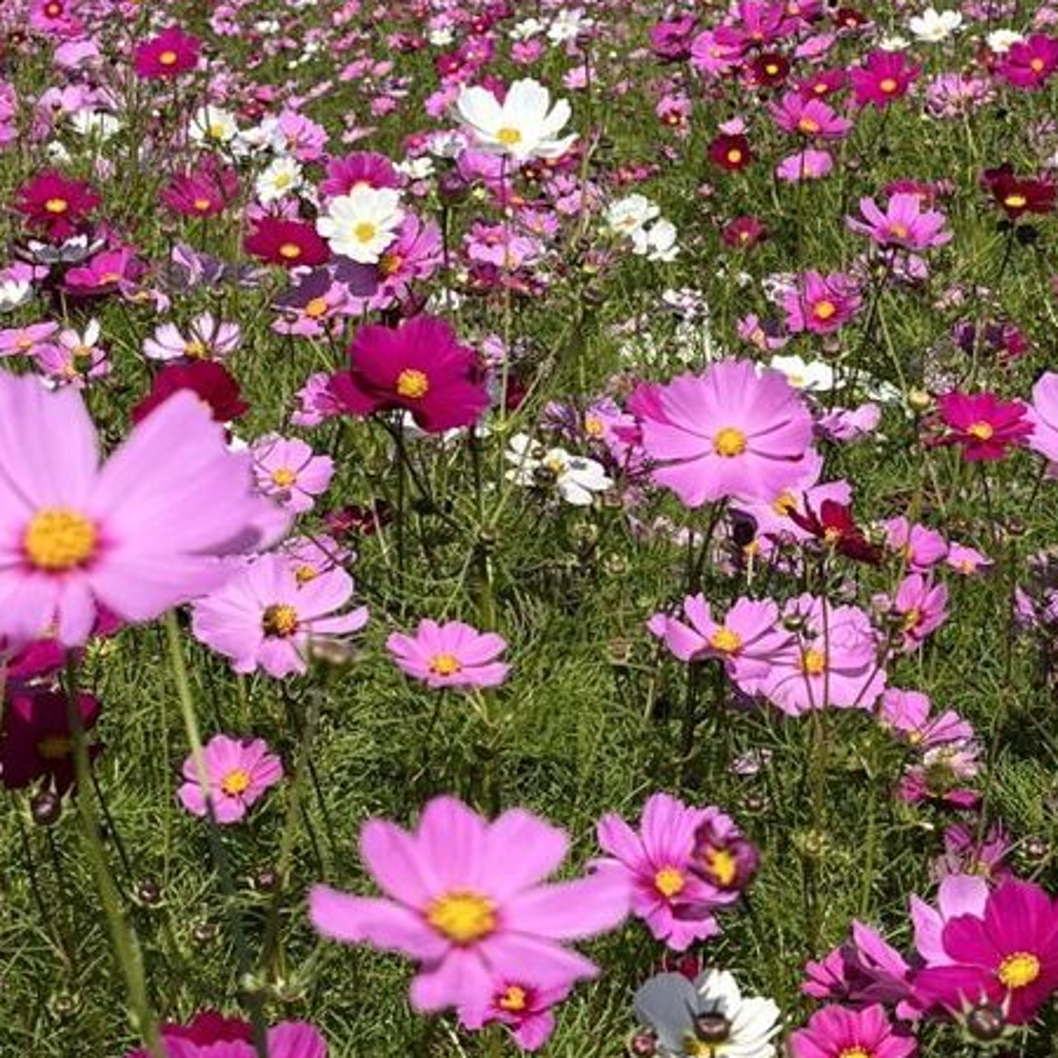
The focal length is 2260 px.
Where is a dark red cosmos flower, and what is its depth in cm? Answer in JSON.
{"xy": [412, 375], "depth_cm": 85.1}
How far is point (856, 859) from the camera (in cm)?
91.4
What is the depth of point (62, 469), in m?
0.55
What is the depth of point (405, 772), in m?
1.00
